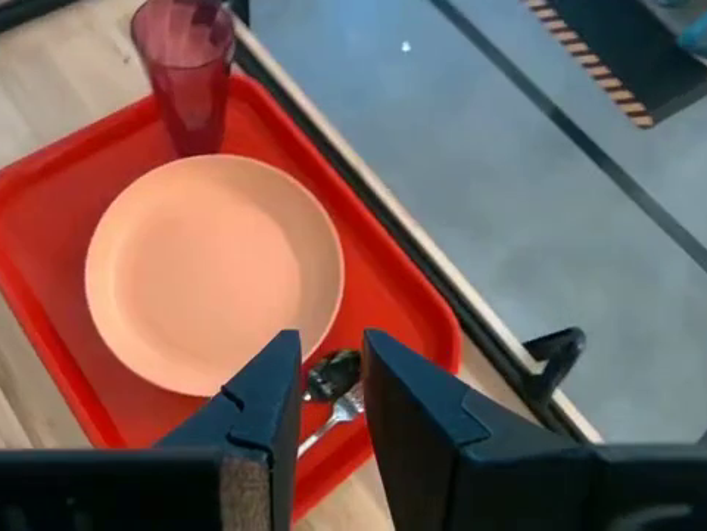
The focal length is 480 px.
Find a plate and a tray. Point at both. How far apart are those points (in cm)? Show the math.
Plate: at (214, 260), depth ~ 50.7 cm
Tray: at (40, 201), depth ~ 51.3 cm
Difference in the image plane ~ 20.0 cm
Depth difference = 51.3 - 50.7 = 0.6 cm
Distance = sqrt(difference in the image plane**2 + depth difference**2) = sqrt(20.0**2 + 0.6**2) = 20.0 cm
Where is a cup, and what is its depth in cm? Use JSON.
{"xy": [181, 28], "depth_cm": 46.9}
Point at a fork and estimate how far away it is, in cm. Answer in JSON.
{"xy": [348, 404], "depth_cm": 47.0}
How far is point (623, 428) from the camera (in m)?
1.37
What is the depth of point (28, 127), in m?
0.55
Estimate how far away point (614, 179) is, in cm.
169.5
